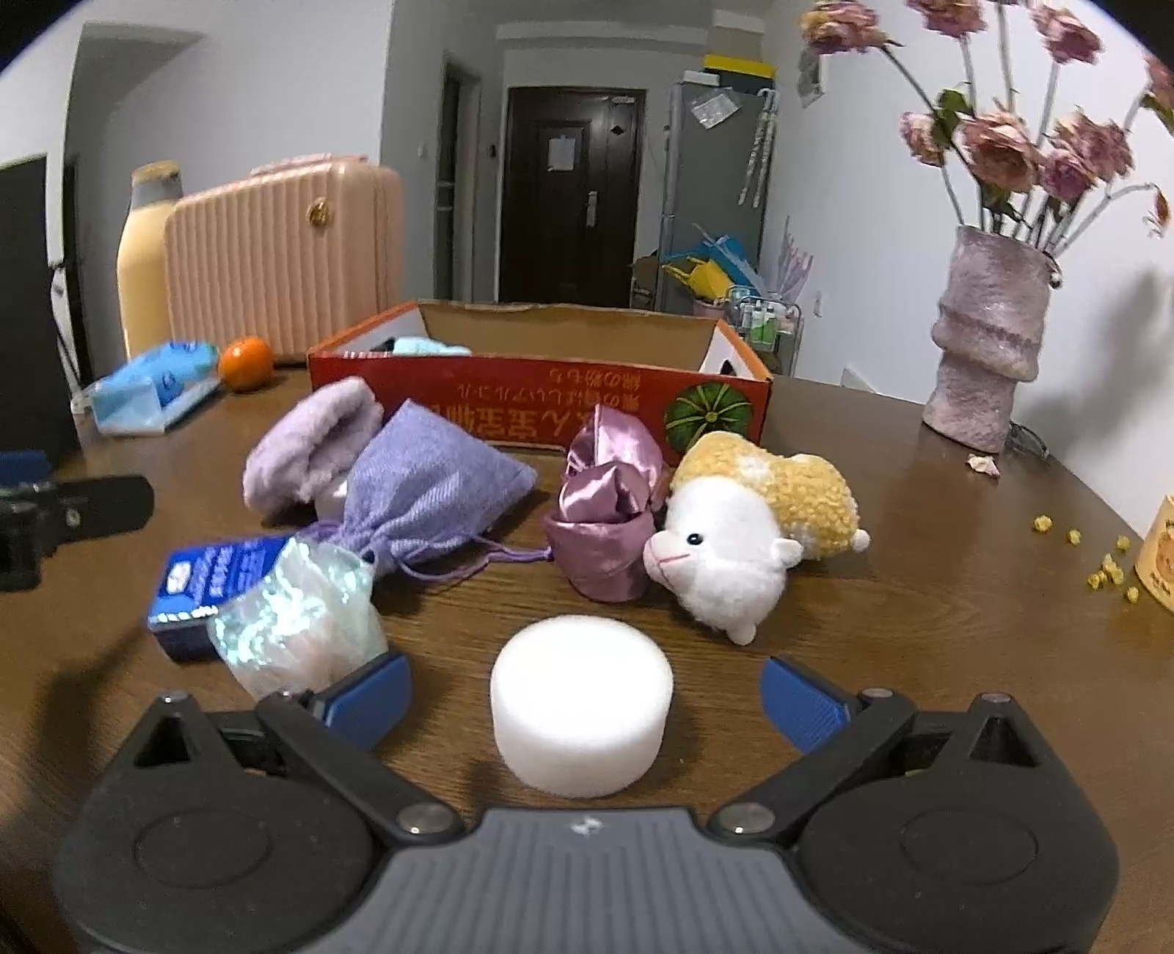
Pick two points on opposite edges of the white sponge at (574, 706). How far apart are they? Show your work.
Actual size: about 5.5 cm
Edges: (489, 695), (666, 718)
Size in pixels = sqrt((666 - 489)^2 + (718 - 695)^2) = 178 px
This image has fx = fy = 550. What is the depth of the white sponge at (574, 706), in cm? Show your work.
Distance = focal length * actual size / size in pixels = 550 * 5.5 / 178 = 17.0 cm
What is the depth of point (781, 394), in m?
0.56
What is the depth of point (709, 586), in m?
0.22
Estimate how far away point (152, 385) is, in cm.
37.3
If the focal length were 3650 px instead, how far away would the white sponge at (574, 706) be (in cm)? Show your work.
Distance = focal length * actual size / size in pixels = 3650 * 5.5 / 178 = 112.8 cm
